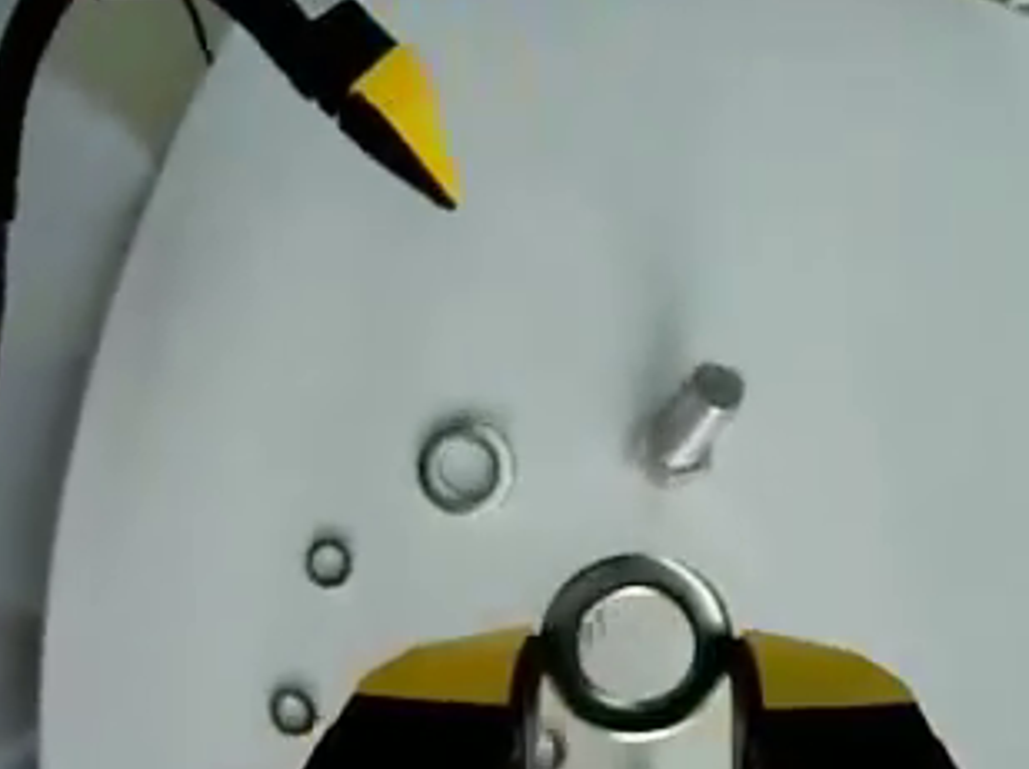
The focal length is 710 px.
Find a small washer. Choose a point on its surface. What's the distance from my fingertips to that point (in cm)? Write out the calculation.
Where the fingertips would meet: at (625, 651), depth ≈ 12.5 cm
Small washer: at (464, 464), depth ≈ 25.5 cm
Ahead = object depth − fingertip depth = 25.5 − 12.5 = 13.0 cm
Right of the fingertips ≈ -5.6 cm
Down from the fingertips ≈ -1.1 cm
Straight-line distance = √(ahead² + right² + down²) = √(13.0² + (-5.6)² + (-1.1)²) = 14.2 cm
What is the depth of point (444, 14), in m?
0.363
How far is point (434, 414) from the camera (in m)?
0.262
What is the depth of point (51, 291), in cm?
24.6
